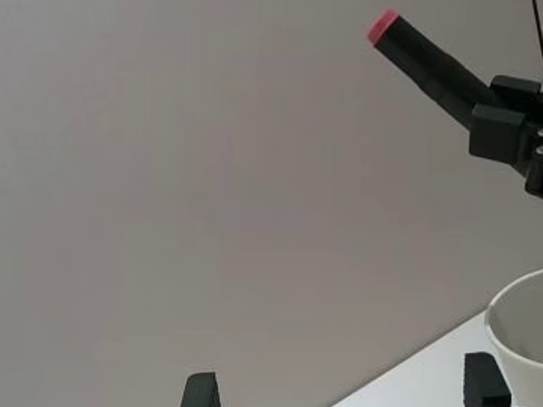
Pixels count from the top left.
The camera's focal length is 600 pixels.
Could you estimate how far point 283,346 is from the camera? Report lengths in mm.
402 mm
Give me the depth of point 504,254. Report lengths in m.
0.473 m
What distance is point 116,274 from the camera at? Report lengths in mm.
350 mm
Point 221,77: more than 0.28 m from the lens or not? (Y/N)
Y
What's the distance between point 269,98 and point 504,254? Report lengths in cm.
24.2 cm
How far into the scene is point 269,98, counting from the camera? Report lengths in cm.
37.1 cm
